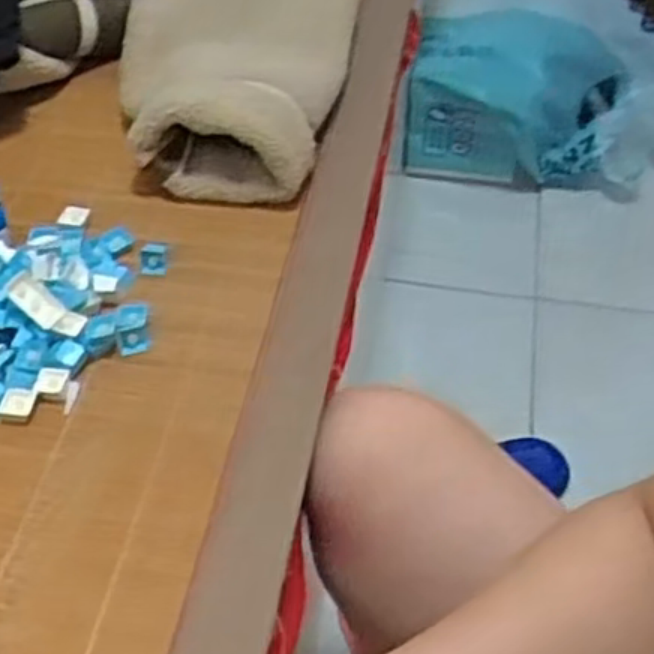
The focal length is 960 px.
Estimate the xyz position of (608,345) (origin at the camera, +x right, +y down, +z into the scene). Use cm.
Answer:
(38.6, 2.6, 132.5)

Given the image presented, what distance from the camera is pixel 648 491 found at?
435mm

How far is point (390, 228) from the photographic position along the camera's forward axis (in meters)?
1.389

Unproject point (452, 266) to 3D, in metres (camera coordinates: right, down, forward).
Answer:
(0.177, -0.086, 1.363)

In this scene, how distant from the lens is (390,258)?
135.5 centimetres

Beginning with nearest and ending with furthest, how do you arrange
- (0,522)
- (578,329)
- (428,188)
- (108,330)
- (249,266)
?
(0,522)
(108,330)
(249,266)
(578,329)
(428,188)

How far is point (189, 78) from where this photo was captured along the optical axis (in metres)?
0.707

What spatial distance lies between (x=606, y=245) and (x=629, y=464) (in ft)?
1.054

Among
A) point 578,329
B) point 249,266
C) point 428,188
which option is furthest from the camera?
point 428,188

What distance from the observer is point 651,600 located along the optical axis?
0.392 meters

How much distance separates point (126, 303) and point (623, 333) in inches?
34.63

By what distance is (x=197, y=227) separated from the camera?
691mm

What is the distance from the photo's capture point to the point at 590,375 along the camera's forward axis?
1.324m

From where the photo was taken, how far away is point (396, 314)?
52.07 inches

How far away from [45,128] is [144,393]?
30.5 cm

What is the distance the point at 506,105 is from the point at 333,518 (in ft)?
3.094

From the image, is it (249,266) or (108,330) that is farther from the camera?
(249,266)

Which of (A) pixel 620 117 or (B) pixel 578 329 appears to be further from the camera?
(A) pixel 620 117

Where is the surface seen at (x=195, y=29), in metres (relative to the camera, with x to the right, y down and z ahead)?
(-0.110, -0.250, 0.801)

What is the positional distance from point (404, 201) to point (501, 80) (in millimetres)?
224

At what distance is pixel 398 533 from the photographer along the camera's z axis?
0.566 metres

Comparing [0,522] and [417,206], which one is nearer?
[0,522]

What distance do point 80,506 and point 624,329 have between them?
3.168 feet
